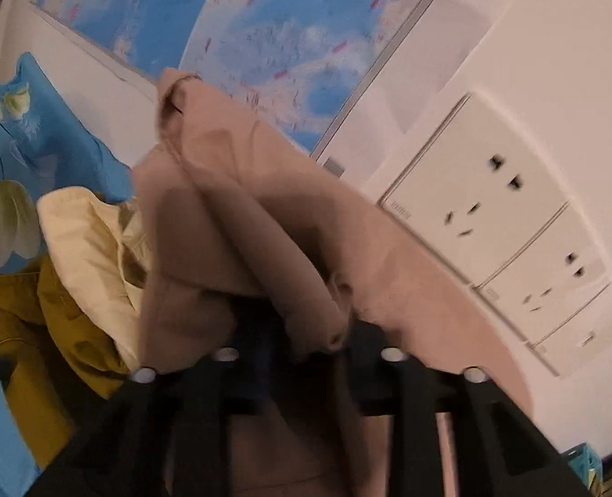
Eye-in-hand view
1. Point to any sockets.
(486, 214)
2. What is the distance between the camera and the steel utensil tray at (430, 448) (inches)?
Not in the image.
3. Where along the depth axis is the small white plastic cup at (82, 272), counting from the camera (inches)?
Not found.
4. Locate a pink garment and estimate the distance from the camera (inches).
(234, 223), 4.0 in
